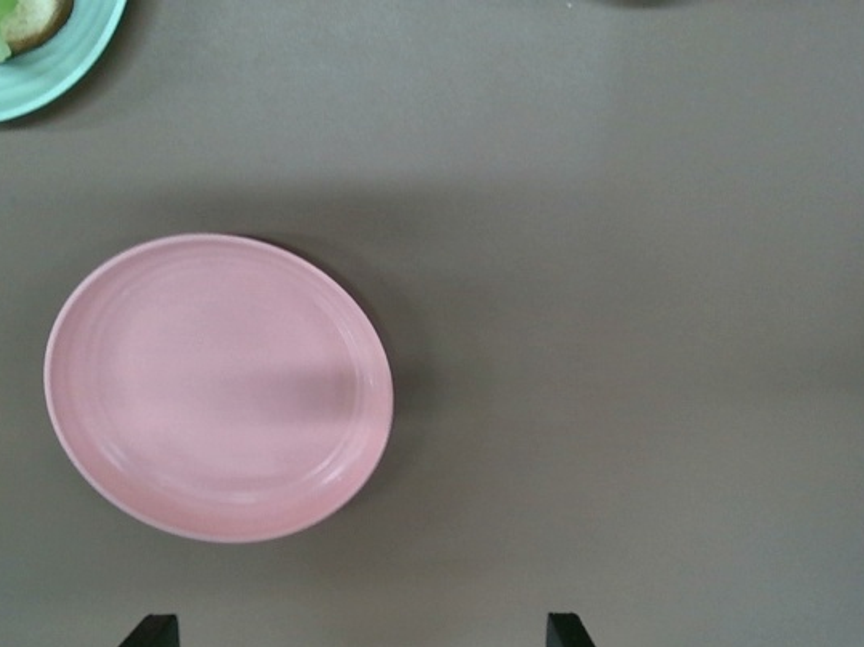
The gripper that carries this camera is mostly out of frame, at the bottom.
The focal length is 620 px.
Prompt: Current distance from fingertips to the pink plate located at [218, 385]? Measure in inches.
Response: 9.8 in

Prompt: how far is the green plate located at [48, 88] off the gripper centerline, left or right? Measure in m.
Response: 0.162 m to the left

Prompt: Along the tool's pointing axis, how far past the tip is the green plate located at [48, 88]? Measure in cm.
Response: 15.1 cm

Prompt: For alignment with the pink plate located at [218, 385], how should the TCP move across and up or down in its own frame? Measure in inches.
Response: 4.1 in to the left, 1.8 in up

